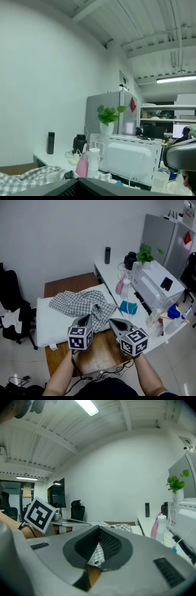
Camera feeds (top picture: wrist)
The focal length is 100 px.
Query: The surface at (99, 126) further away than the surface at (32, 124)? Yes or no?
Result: Yes
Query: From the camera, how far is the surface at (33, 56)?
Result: 91.3 cm
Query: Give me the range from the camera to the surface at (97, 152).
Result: 44.9 cm
